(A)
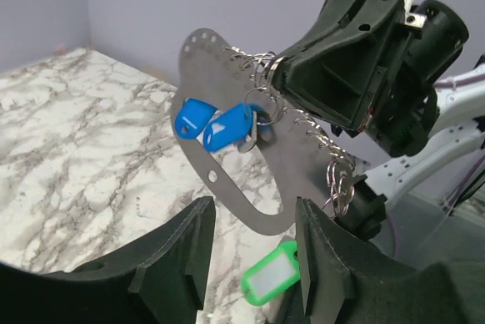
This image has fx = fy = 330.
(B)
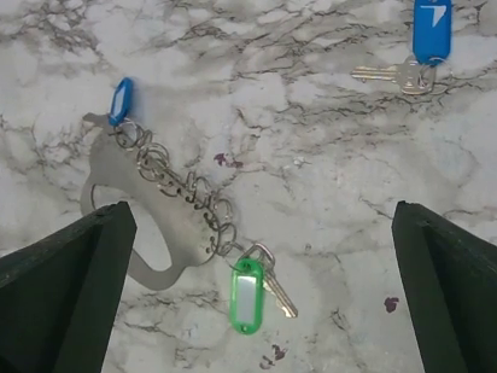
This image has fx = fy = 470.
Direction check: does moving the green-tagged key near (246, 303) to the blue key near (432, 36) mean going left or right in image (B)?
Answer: right
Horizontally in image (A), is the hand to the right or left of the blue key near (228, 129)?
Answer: right
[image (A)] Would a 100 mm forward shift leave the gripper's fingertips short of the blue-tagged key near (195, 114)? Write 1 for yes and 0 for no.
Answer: 0
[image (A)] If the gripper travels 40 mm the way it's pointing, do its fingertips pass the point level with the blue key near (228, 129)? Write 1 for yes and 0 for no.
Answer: 0
